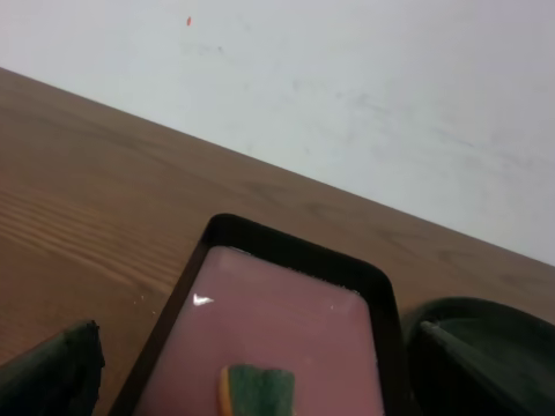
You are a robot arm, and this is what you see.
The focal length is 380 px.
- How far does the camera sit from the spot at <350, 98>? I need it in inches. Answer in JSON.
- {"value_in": 22.1}
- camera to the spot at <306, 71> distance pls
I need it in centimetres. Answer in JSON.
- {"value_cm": 54.9}
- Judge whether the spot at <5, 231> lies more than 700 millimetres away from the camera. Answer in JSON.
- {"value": false}
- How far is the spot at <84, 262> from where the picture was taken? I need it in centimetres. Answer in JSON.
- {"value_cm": 31.0}
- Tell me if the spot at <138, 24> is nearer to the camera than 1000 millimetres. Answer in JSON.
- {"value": true}
